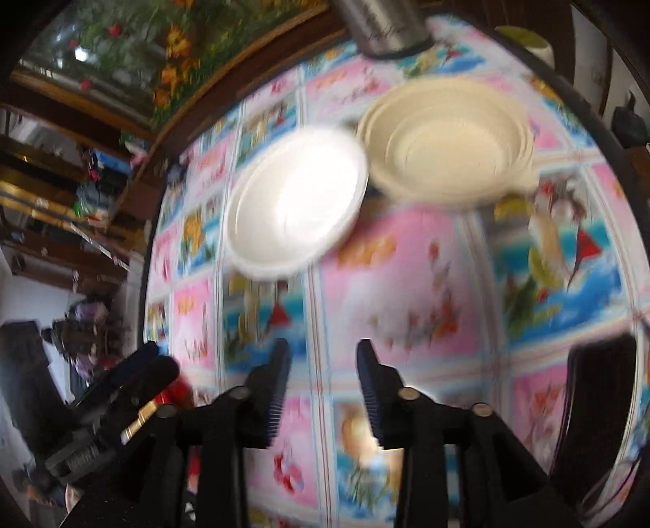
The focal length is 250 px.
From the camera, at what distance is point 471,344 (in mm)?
152

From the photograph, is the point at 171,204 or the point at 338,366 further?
the point at 171,204

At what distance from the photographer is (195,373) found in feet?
1.009

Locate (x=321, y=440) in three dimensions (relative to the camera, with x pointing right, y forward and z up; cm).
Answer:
(0.1, 19.2, -14.5)

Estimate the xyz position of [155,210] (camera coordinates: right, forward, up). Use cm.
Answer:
(-45.5, 55.8, 19.1)

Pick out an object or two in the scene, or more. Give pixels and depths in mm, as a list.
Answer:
- white bowl (294, 200): 264 mm

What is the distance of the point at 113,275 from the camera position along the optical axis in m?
2.739

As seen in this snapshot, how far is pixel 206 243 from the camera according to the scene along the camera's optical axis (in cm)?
35.2

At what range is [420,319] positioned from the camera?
17.6 centimetres

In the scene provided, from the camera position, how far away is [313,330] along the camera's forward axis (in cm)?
22.3

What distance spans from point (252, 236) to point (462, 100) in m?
0.249

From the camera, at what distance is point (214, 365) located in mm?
286

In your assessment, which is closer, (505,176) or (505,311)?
(505,176)

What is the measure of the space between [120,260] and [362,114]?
238.1 cm

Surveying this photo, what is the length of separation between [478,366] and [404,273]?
0.094m

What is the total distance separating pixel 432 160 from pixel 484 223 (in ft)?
0.256

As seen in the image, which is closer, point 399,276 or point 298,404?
point 399,276

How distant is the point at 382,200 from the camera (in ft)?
0.699
